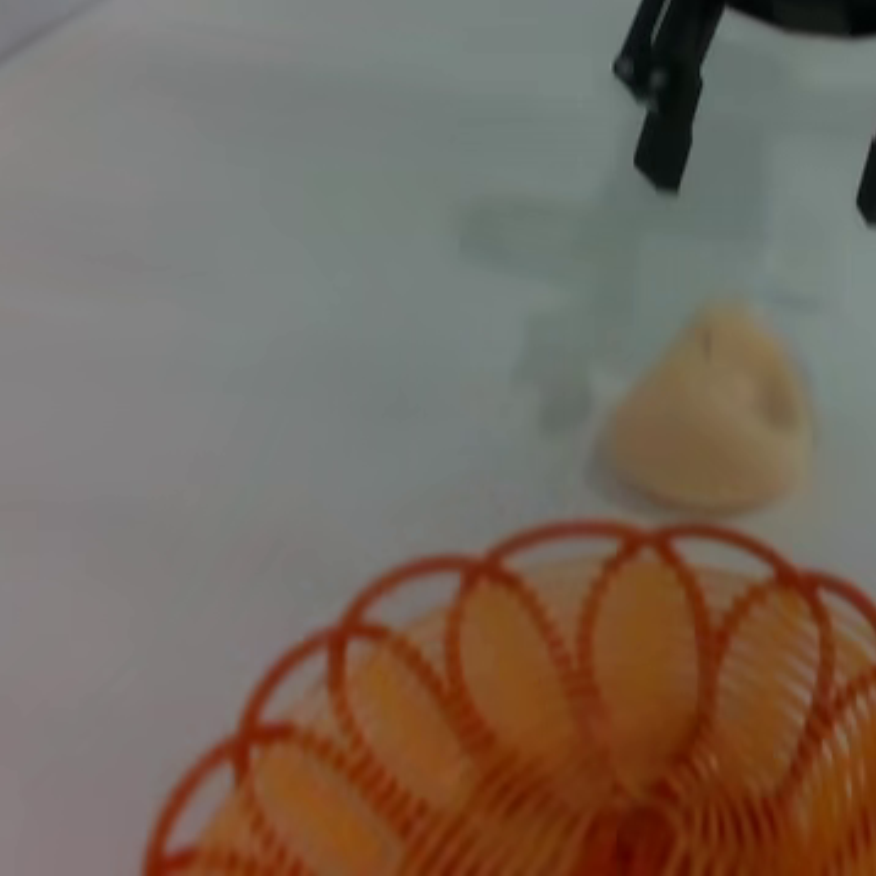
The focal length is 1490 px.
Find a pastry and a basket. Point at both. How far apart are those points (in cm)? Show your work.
Pastry: at (713, 417), depth ≈ 40.7 cm
Basket: at (595, 732), depth ≈ 32.3 cm
Gap across the image ≈ 6.9 cm
Depth gap = 40.7 − 32.3 = 8.4 cm
Distance = √(gap across the image² + depth gap²) = √(6.9² + 8.4²) = 10.9 cm
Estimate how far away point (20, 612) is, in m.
0.374
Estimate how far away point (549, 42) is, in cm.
70.8
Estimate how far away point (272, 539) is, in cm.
40.0
